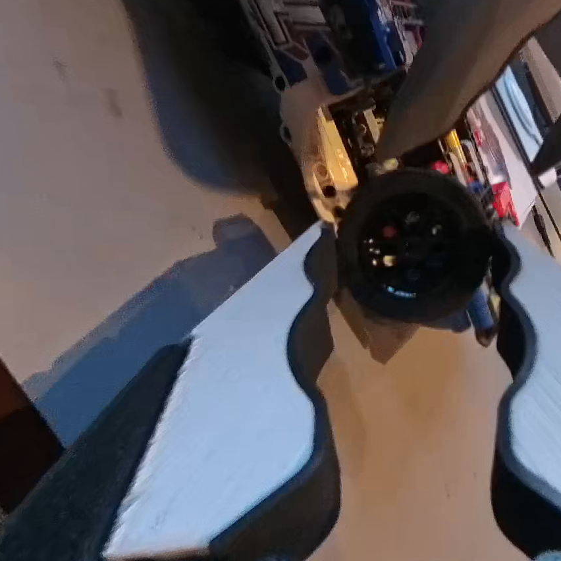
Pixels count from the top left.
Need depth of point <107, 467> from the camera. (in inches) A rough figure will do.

Somewhere near 3 in.

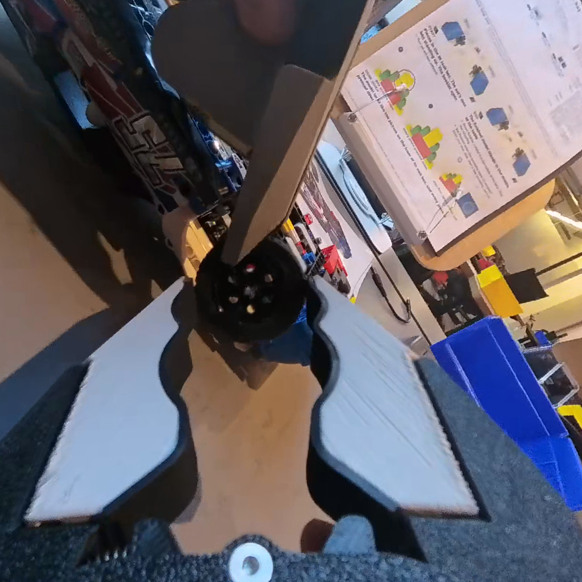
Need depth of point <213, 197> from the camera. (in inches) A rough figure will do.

Somewhere near 6 in.

